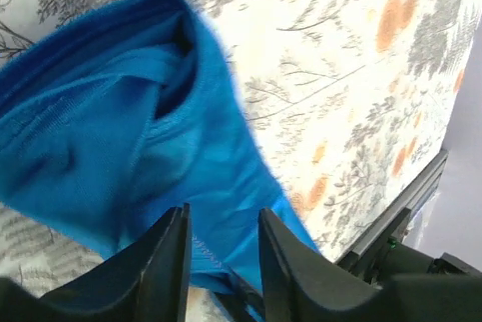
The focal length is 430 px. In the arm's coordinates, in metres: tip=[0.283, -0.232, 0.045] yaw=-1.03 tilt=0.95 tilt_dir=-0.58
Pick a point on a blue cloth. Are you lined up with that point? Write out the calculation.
Blue cloth: pixel (100, 137)
Where the gripper would land if lowered vertically: (162, 182)
Error right in the picture ≈ -0.023 m
Error up in the picture ≈ 0.028 m
Picture right, in the arm's axes = (cos(yaw), sin(yaw)) = (cos(-1.03), sin(-1.03)) = (0.515, -0.857)
Picture up, in the arm's axes = (-sin(yaw), cos(yaw)) = (0.857, 0.515)
Move = error right × picture right + error up × picture up = -0.023 × (0.515, -0.857) + 0.028 × (0.857, 0.515) = (0.012, 0.034) m
Target = tip + move = (0.283, -0.232) + (0.012, 0.034) = (0.295, -0.198) m
Distance to move = √(0.012² + 0.034²) = 0.036 m
Lined up (within 0.02 m)? 0.036 ≥ 0.02, so no
